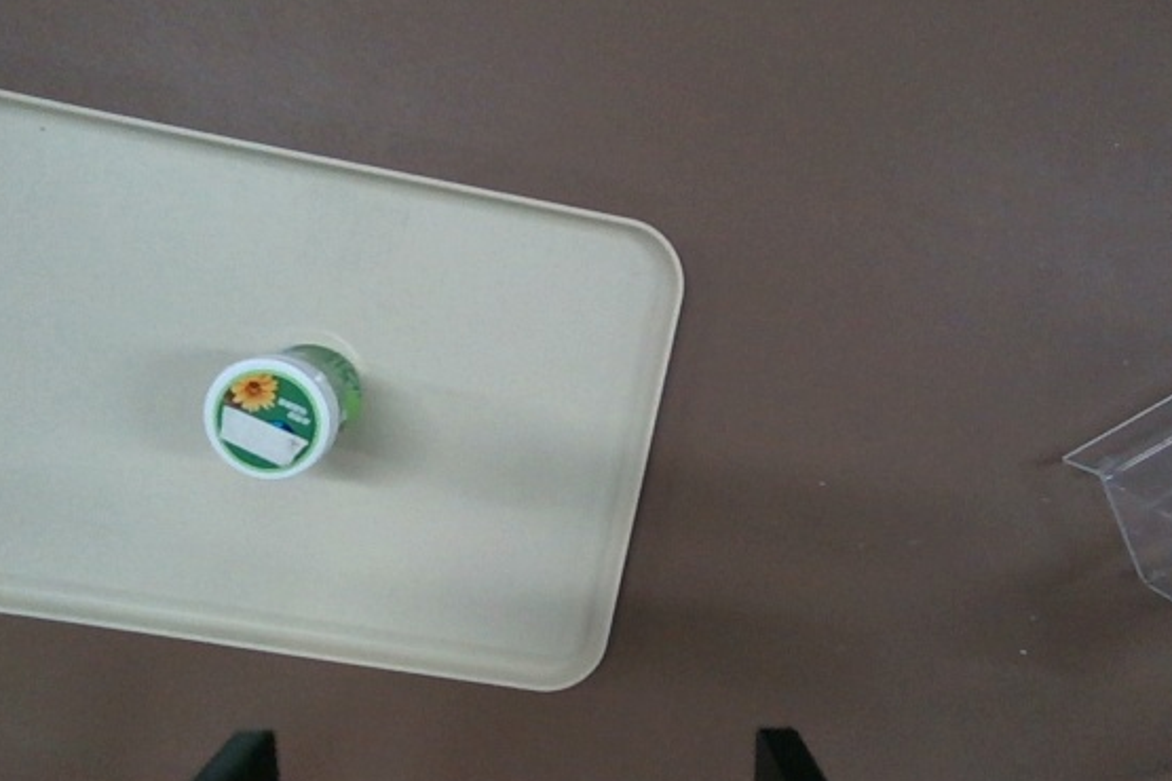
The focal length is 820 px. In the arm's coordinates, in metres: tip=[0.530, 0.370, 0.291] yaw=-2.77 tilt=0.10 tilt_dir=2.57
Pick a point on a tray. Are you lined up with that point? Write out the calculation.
Tray: pixel (499, 473)
Where the gripper would land: (522, 438)
Error right in the image ≈ -0.013 m
Error up in the image ≈ -0.020 m
Image right, in the arm's axes = (cos(yaw), sin(yaw)) = (cos(-2.77), sin(-2.77)) = (-0.932, -0.363)
Image up, in the arm's axes = (-sin(yaw), cos(yaw)) = (0.363, -0.932)
Move = error right × image right + error up × image up = -0.013 × (-0.932, -0.363) + (-0.020) × (0.363, -0.932) = (0.005, 0.023) m
Target = tip + move = (0.530, 0.370) + (0.005, 0.023) = (0.535, 0.393) m
Length of the move = √(0.005² + 0.023²) = 0.024 m
Lined up (within 0.02 m)? 0.024 ≥ 0.02, so no
